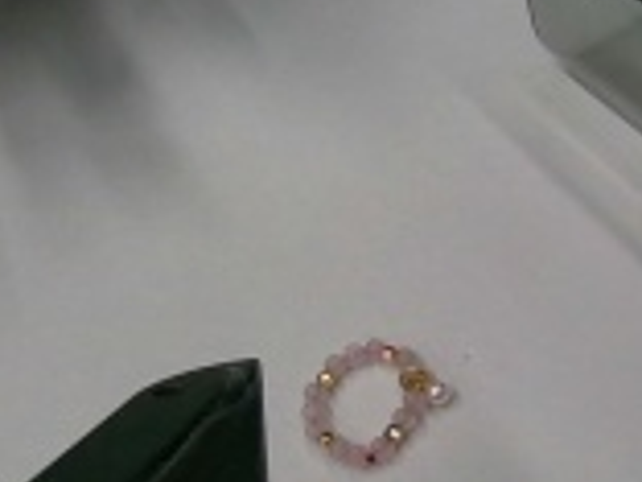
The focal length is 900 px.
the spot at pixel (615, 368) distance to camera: 16.5 cm.
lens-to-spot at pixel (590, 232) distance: 19.1 cm.
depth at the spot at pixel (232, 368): 9.1 cm.
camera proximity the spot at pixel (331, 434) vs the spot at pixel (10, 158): The spot at pixel (331, 434).
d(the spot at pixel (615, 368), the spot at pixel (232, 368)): 9.9 cm.
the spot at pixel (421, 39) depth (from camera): 26.2 cm.
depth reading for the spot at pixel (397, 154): 23.1 cm.
